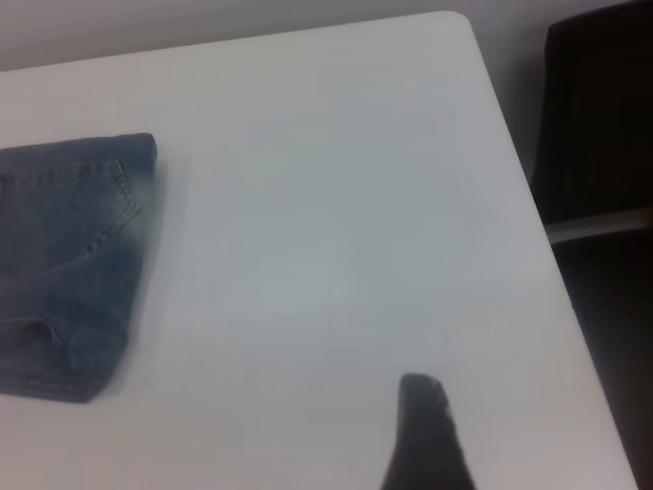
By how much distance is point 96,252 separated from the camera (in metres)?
0.519

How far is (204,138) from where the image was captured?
24.47 inches

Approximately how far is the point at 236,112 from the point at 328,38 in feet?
0.486

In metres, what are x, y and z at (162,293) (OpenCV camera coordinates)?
(-0.130, 0.036, 0.513)

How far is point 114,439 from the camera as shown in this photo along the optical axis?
442 millimetres

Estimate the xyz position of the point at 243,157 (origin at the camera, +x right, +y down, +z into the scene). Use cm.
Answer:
(-7.5, -8.9, 59.9)

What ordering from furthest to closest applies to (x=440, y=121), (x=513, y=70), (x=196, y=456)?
1. (x=513, y=70)
2. (x=440, y=121)
3. (x=196, y=456)

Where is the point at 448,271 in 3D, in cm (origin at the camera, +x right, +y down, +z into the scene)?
(10.3, 1.7, 50.4)

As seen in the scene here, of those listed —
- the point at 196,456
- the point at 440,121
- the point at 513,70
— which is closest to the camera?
the point at 196,456

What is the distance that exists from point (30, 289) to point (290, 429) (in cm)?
24.4

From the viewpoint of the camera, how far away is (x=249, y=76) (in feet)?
2.207

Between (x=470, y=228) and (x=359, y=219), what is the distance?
0.095 meters

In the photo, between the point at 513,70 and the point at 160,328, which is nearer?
the point at 160,328

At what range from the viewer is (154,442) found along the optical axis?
17.23 inches

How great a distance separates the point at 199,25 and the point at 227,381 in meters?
0.463

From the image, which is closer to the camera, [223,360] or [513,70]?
[223,360]

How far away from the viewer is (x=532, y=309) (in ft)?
1.571

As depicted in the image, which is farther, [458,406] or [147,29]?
[147,29]

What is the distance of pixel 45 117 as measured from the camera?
67.2 centimetres

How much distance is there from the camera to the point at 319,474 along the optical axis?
1.361 feet

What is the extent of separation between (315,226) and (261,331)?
110 millimetres

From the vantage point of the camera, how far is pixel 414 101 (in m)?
0.625
